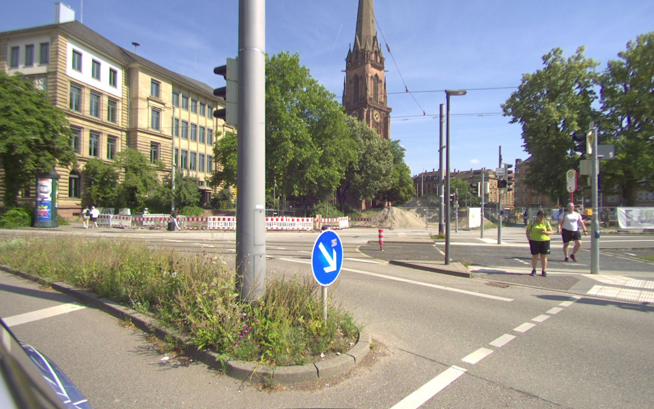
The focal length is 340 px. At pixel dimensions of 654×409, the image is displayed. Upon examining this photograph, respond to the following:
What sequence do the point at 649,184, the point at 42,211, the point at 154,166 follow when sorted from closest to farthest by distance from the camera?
the point at 42,211
the point at 649,184
the point at 154,166

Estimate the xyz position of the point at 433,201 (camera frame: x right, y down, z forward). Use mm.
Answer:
(15118, -276, 46019)

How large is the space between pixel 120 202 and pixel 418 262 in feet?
114

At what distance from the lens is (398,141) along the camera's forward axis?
256 feet

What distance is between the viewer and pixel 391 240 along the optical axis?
17.0 m

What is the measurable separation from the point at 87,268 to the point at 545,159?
155ft

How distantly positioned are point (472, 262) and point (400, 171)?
6709cm

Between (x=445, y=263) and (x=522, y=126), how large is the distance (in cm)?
4392

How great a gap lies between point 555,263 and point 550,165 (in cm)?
3882

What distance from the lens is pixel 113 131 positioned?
41.6 m

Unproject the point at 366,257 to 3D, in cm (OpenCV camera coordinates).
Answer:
(148, 175, 1138)

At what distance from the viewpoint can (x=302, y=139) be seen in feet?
126

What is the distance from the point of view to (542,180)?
43008mm

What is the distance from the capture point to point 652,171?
3508cm

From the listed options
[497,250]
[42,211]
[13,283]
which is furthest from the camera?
[42,211]

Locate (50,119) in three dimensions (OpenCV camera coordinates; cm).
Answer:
(-2221, -666, 2779)

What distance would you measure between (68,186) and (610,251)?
44.8m

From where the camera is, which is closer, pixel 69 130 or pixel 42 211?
pixel 42 211

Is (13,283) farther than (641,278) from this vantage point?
No

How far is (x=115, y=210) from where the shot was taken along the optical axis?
36438 mm

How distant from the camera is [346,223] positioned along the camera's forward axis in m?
31.9

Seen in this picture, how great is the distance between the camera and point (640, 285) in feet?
22.8

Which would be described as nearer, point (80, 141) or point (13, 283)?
point (13, 283)
